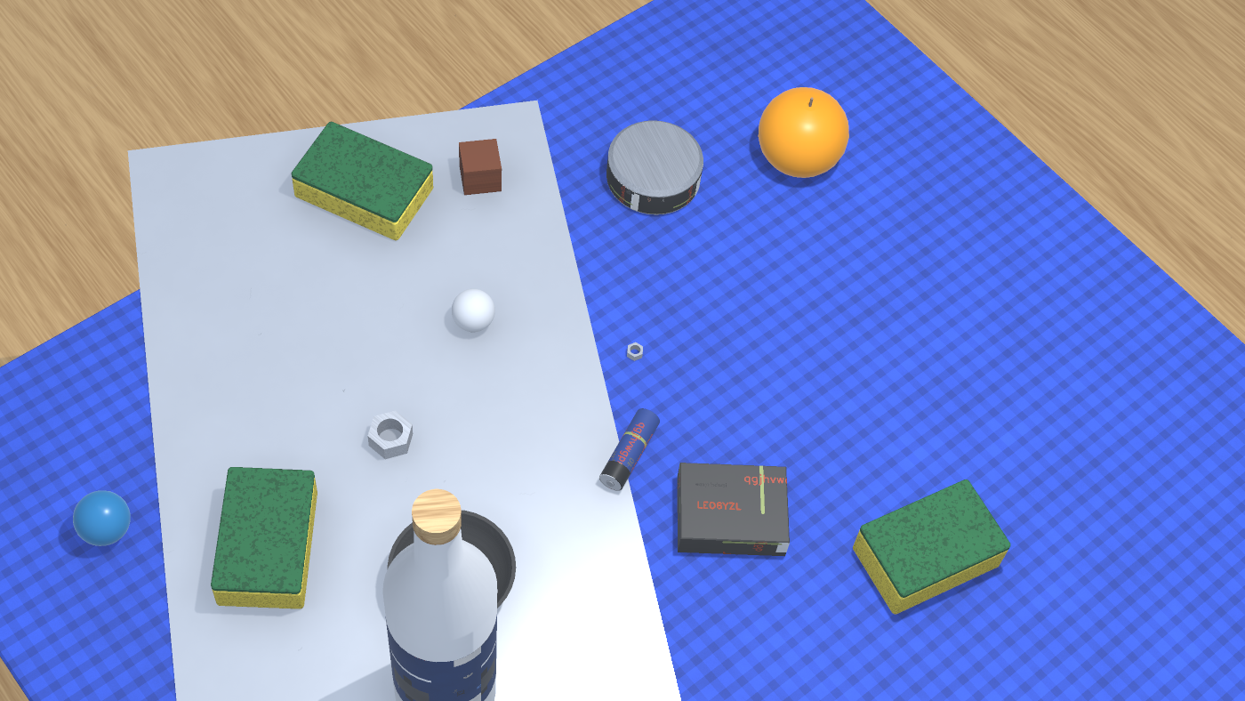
The difference in camera distance, the box at (x=733, y=509) minus the bottle at (x=441, y=609), is 0.3 m.
The cube at (x=480, y=166) has a depth from the camera of 1.6 m.
The range from the camera to the nut at (x=387, y=423) is 1.5 m.
The camera is separated from the point at (x=895, y=525) by 1.4 m.
In this image, the depth of the point at (x=824, y=146) is roughly 1.6 m.
Measured from the camera, the point at (x=478, y=341) is 1.5 m away.
